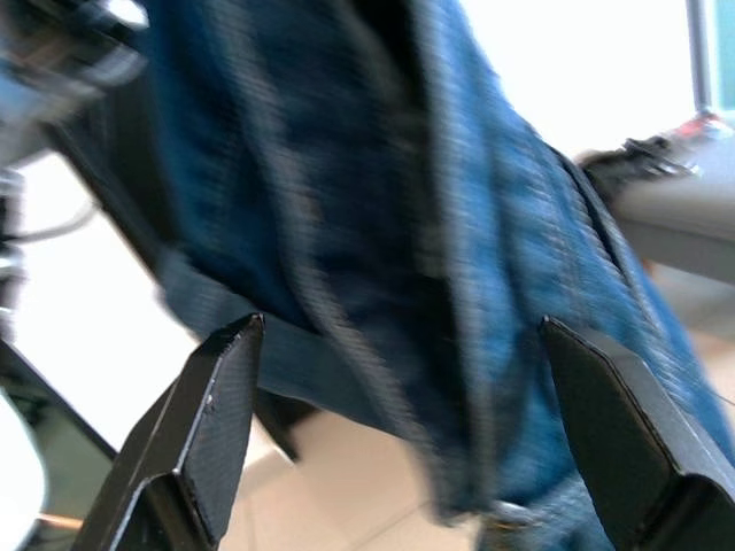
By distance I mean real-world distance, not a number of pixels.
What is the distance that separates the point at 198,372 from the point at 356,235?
5.2cm

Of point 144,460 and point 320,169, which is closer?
point 144,460

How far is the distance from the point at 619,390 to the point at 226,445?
68mm

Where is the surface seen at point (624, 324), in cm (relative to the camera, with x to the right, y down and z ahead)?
(6.7, 1.5, 12.1)

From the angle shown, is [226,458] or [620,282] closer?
[226,458]

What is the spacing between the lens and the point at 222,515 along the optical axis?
0.079m

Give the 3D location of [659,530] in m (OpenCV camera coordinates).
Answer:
(0.045, 0.041, 0.072)

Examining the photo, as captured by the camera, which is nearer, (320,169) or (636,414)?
(636,414)

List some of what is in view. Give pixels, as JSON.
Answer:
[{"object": "blurred denim", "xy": [379, 230]}]

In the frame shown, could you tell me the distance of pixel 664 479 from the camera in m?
0.066

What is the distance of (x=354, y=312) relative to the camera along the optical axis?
0.378ft

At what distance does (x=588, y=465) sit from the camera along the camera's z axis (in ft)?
0.291

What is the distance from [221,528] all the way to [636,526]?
0.223 ft

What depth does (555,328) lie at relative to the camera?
0.101m

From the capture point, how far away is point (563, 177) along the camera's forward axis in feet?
0.423

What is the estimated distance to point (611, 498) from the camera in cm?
8.1

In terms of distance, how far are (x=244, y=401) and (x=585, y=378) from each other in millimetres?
67

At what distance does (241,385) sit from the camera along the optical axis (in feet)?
0.307
